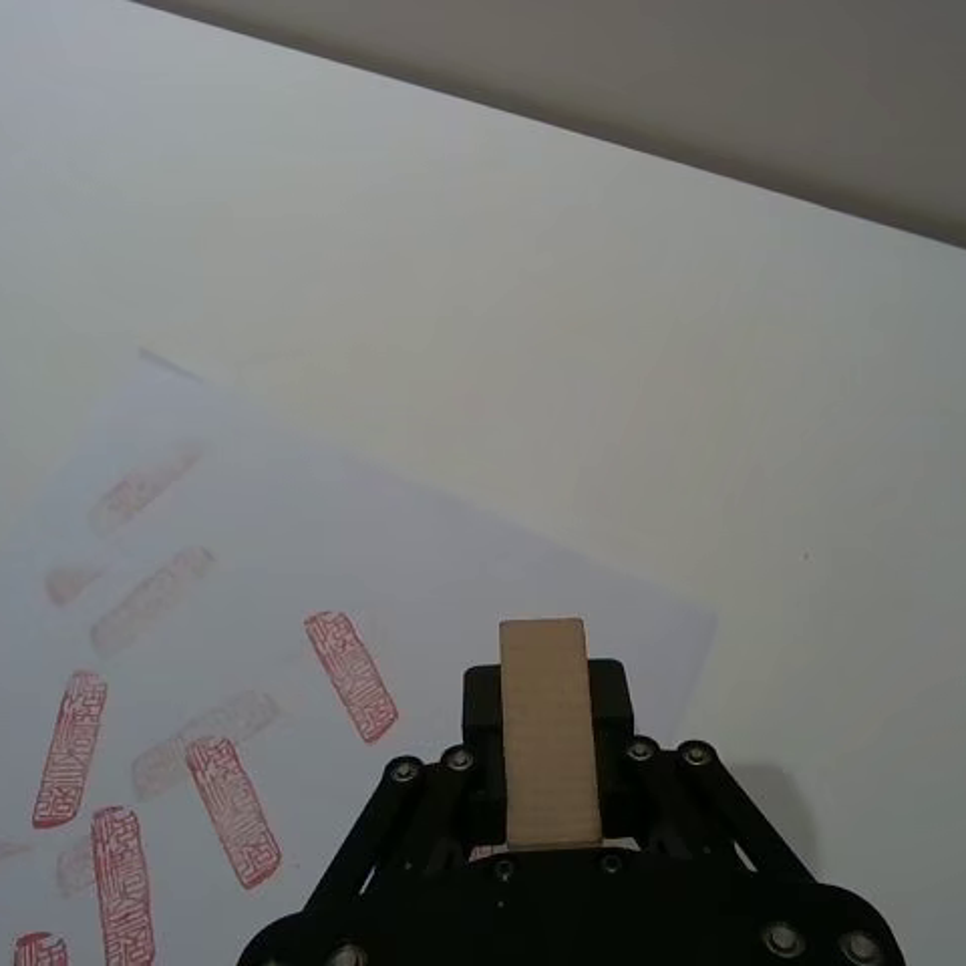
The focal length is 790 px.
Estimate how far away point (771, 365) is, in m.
0.273
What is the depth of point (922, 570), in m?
0.242
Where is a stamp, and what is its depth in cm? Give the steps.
Position in the image: (228, 793)
Endpoints: (204, 739), (264, 879)
Span in pixels = √((264 - 204)² + (879 - 739)²) = 152 px
Physical span ≈ 4.1 cm
Depth = focal length · physical span / span in pixels = 790 · 4.1 / 152 = 21.3 cm
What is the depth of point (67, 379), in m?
0.267
